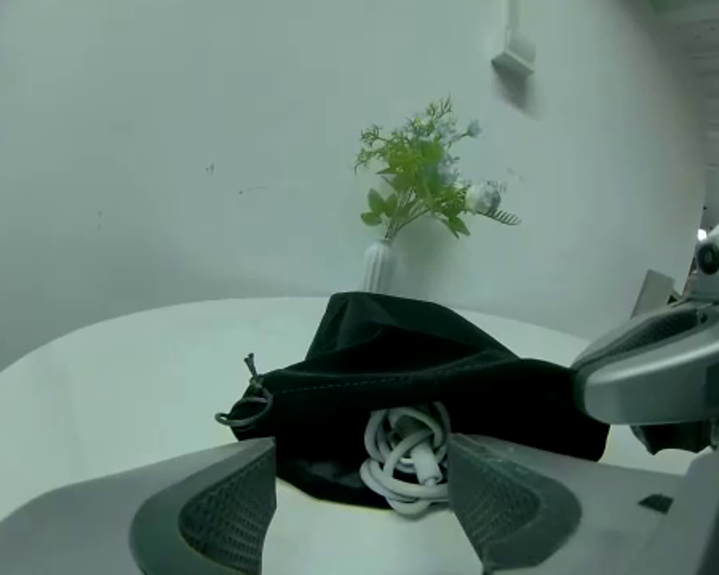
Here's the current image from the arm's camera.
Tell me if point (353, 245) is nearer to the camera than 0.3 metres.
1) Yes
2) No
2) No

Could you estimate how far point (452, 210) is from the camera?
1) 0.336 metres
2) 0.159 metres
1) 0.336 metres

What is the distance between the camera and point (413, 104)?
1) 0.558 metres
2) 0.397 metres
2) 0.397 metres

